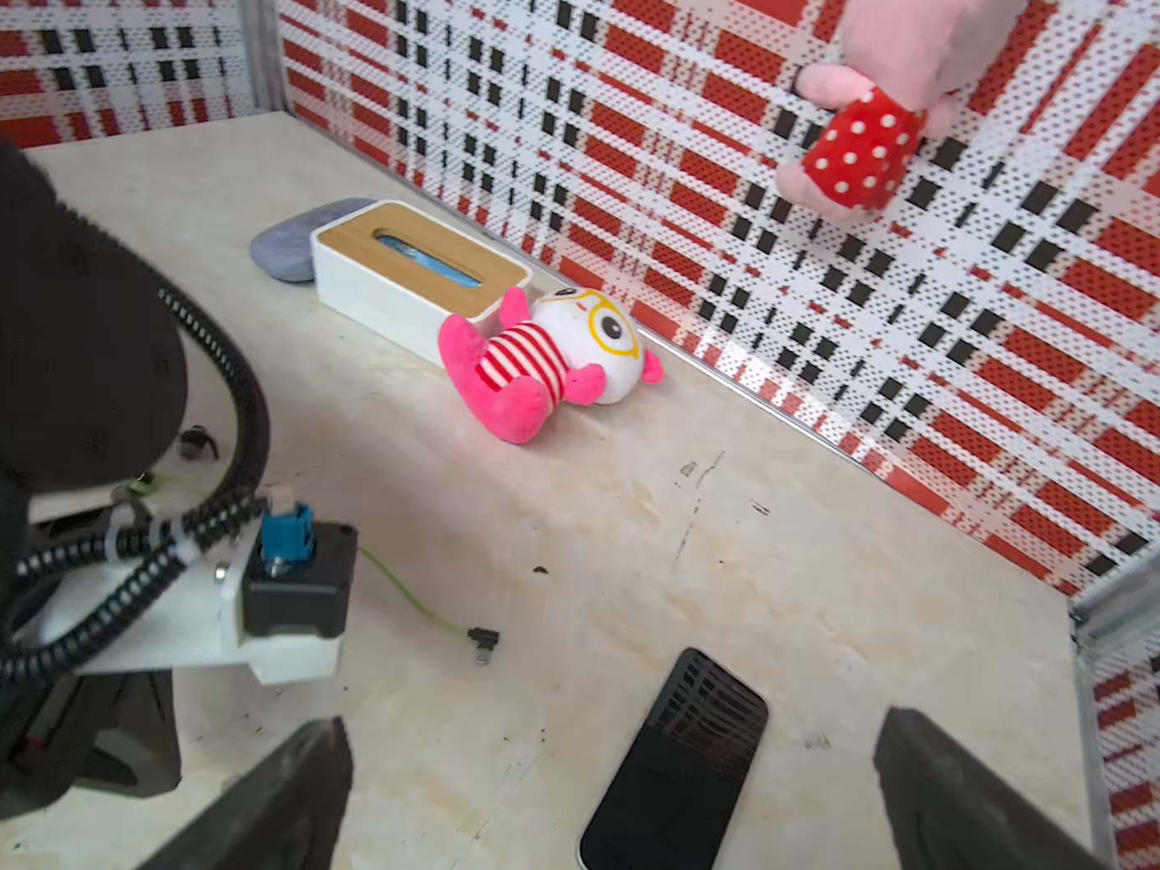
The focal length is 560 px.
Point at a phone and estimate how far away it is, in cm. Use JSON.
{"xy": [658, 824], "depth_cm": 32.3}
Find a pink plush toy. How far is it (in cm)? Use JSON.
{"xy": [928, 14], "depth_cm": 35.8}
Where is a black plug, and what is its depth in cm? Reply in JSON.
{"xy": [487, 638], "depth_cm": 36.8}
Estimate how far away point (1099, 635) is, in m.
0.56
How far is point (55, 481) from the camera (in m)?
0.12
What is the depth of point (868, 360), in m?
0.60
